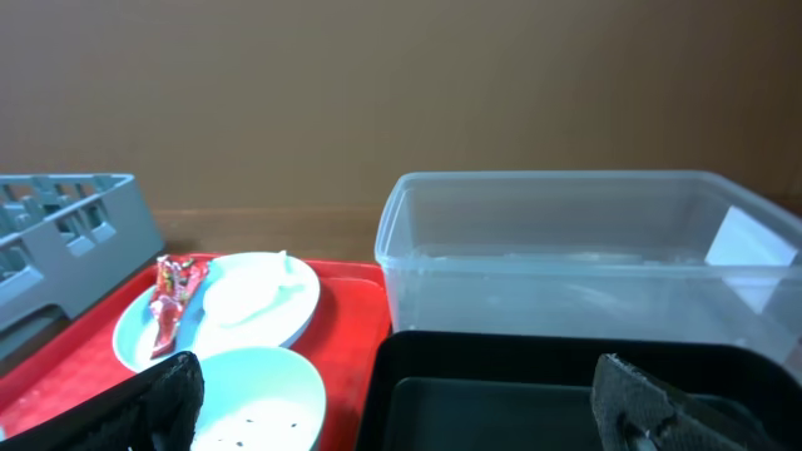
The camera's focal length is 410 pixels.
Prompt: Figure out the three-component gripper-frame offset to the black tray seen at 471,392. (Unit: cm) A rough figure will do. Use a full sentence.
Response: Measured from the fingertips in the gripper frame, the black tray seen at 471,392 lies 5 cm right, 17 cm down and 15 cm forward.

Prompt: Compute the distance along the gripper's forward axis from the finger tips to the plate seen at 273,327. (Unit: cm) A rough figure will do. Use a full sentence.
Response: The along-axis distance from the fingertips to the plate seen at 273,327 works out to 22 cm.

Prompt: Distance the end effector must still advance to draw even with the red wrapper in cm? A rough figure will do. Use a full sentence.
Response: Along where the gripper points, the separation between its tips and the red wrapper is 30 cm.

Prompt: Find the left/right offset of the red wrapper relative to the tips of the gripper. (Unit: cm) A rough figure will do. Use a full sentence.
Response: The sideways correction needed to align the end effector with the red wrapper is 23 cm left.

